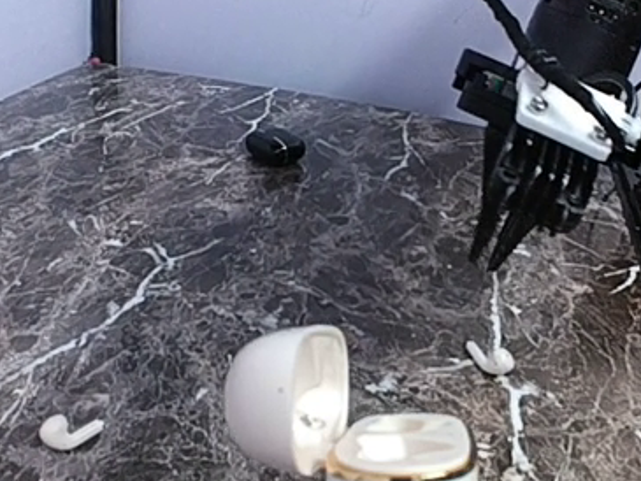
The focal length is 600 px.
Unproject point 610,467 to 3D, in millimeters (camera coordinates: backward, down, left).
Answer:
(-262, 116, -141)

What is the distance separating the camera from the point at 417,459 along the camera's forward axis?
78 mm

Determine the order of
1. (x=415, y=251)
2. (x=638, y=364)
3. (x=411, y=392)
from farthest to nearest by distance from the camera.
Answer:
(x=415, y=251)
(x=638, y=364)
(x=411, y=392)

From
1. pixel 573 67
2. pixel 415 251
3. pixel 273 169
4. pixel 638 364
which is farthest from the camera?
pixel 273 169

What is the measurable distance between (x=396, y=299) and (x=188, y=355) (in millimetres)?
136

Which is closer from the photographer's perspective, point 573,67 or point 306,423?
point 306,423

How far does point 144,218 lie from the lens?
0.44 m

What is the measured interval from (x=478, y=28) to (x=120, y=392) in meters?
0.60

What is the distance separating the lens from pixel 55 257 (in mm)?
389

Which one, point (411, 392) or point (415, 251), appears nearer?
point (411, 392)

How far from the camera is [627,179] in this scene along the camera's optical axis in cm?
55.7

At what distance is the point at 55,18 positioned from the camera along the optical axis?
2.457ft

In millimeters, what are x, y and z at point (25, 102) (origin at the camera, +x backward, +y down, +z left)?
(-646, -157, 353)

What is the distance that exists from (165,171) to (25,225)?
139mm

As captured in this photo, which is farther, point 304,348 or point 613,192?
point 613,192

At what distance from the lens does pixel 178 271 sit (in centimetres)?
38.9

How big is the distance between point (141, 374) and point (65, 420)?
0.05m

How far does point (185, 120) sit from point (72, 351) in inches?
14.18

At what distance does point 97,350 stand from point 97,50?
0.68 metres

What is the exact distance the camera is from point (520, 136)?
198mm

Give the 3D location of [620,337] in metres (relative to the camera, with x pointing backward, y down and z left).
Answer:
(-0.351, 0.065, -0.191)

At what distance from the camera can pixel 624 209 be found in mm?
514

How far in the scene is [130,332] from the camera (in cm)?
33.3
